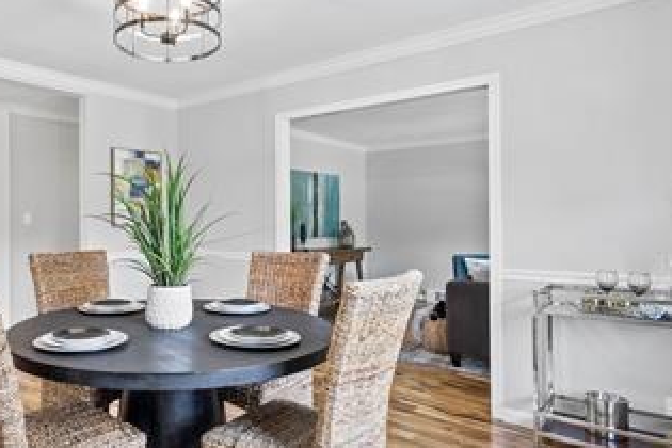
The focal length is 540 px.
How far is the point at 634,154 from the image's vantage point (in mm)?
3251

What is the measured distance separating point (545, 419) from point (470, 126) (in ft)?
17.2

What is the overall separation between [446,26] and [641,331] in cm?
203

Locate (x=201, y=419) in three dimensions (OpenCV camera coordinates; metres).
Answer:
(-0.51, 0.73, 1.96)

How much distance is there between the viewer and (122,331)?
1.90 m

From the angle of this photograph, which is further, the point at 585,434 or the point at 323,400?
the point at 585,434

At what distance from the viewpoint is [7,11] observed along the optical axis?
9.11ft

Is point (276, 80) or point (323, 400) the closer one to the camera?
point (323, 400)

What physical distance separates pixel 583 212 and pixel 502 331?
2.66 feet

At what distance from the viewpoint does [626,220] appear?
327 centimetres

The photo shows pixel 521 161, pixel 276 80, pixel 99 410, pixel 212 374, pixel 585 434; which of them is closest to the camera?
pixel 212 374

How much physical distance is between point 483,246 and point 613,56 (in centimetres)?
533

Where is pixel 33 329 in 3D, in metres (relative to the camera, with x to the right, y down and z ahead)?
(-1.15, 0.40, 1.84)

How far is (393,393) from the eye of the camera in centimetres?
387

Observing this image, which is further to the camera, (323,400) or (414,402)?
(414,402)

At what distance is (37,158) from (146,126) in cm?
149

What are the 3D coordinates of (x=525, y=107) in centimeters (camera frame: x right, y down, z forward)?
(103, -68, 353)

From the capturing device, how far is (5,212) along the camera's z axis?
503cm

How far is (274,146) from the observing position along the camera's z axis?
14.9 feet

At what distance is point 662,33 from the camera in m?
3.20

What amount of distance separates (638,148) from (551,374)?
1.29 m

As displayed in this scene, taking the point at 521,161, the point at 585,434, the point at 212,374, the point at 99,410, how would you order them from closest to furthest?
the point at 212,374
the point at 99,410
the point at 585,434
the point at 521,161

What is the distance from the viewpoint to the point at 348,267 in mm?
8235
